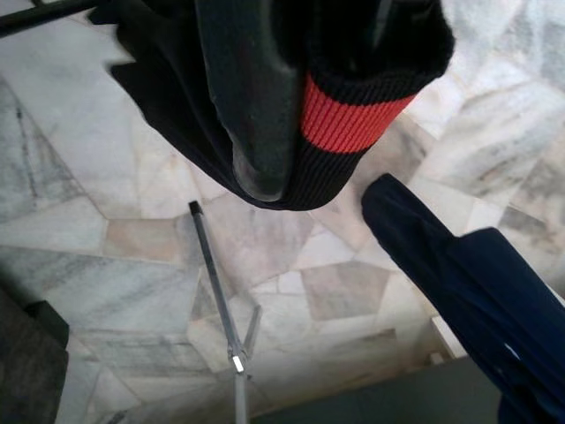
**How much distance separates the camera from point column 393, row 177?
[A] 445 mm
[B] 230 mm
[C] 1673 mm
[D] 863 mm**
[D]

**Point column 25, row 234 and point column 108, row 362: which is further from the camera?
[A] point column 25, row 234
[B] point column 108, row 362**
[B]

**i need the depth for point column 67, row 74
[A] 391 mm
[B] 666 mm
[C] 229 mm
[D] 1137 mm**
[B]

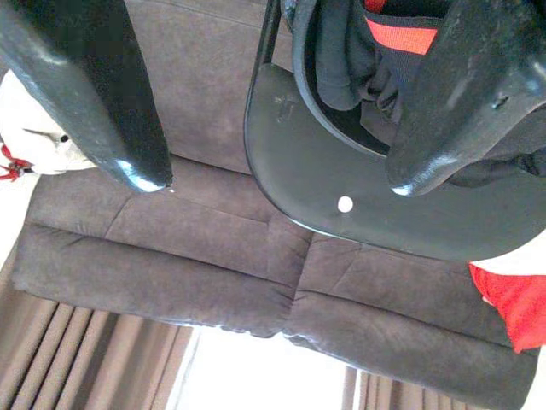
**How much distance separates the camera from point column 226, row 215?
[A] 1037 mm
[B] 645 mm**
[A]

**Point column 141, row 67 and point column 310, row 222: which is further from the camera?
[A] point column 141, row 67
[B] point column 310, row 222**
[B]

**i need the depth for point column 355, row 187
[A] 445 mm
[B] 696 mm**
[A]

